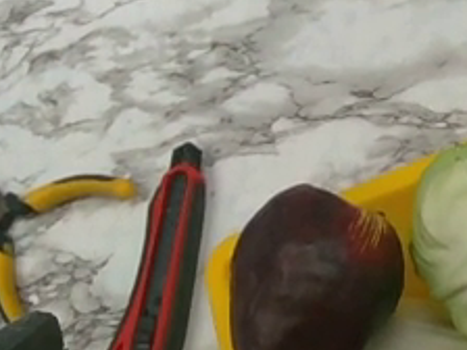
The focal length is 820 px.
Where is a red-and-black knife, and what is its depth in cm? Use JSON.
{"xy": [146, 346], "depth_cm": 44.5}
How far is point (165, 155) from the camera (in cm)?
51.6
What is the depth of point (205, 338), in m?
0.46
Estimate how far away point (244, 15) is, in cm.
54.0
